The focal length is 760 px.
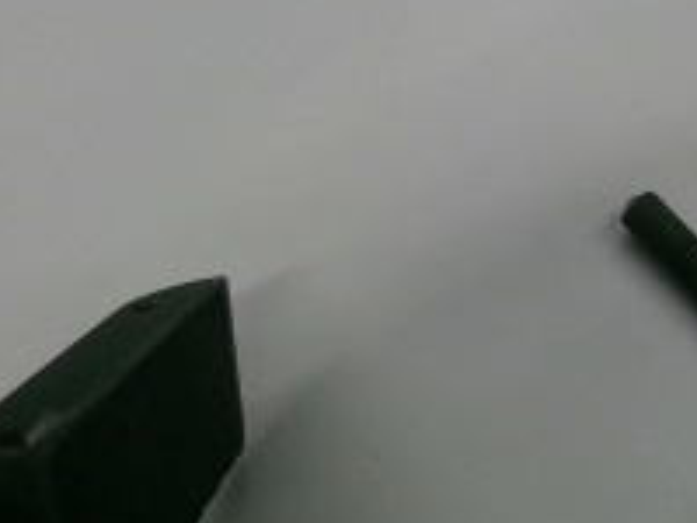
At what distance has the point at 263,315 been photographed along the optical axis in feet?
0.376

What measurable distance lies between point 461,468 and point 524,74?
0.064 metres

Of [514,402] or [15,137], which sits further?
[15,137]

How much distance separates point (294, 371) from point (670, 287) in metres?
0.055

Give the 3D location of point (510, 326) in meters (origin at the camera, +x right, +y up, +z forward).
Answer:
(0.023, -0.009, 0.105)

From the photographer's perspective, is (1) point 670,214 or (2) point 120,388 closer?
(2) point 120,388

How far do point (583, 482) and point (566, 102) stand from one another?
2.34 inches

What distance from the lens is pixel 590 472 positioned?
95mm

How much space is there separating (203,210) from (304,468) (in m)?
0.044

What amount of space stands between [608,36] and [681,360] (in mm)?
57

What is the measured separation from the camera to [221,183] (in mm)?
125

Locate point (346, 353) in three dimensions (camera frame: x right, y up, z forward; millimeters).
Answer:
(0, -13, 109)

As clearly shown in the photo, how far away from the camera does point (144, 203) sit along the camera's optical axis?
127 millimetres

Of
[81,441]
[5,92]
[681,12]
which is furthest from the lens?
[5,92]

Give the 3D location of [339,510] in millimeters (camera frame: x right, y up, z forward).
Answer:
(-1, -33, 101)

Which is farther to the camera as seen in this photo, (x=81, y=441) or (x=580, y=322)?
(x=580, y=322)

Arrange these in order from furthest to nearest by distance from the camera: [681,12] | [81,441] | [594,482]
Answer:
[681,12] > [594,482] > [81,441]

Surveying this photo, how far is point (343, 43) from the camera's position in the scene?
132mm

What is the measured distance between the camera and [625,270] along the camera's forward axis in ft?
0.342

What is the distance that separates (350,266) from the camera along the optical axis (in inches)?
4.51

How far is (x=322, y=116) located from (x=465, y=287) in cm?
3.9

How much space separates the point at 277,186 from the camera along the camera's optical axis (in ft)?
0.404

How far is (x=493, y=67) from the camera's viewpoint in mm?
123
